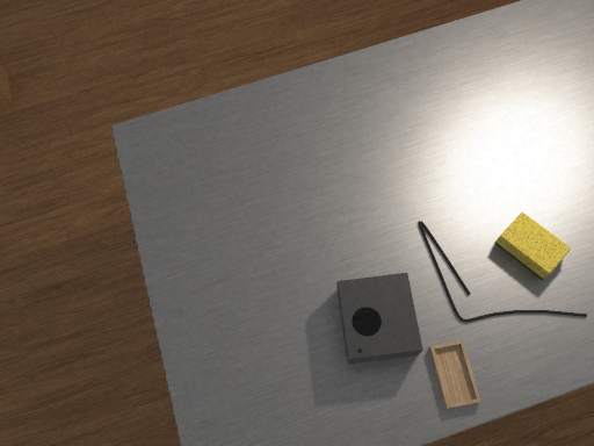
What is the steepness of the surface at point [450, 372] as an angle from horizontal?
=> about 0 degrees
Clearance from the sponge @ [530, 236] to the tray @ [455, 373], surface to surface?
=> about 159mm
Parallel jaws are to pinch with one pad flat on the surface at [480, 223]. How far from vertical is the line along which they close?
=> about 0 degrees
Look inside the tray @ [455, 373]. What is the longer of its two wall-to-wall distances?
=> about 78mm
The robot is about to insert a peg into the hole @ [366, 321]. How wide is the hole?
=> about 42mm
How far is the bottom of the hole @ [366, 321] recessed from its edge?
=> about 39mm
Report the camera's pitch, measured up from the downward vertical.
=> about 23 degrees
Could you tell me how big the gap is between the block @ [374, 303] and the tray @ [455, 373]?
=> about 18mm
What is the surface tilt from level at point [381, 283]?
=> about 0 degrees
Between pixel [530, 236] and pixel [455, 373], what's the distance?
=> about 240mm
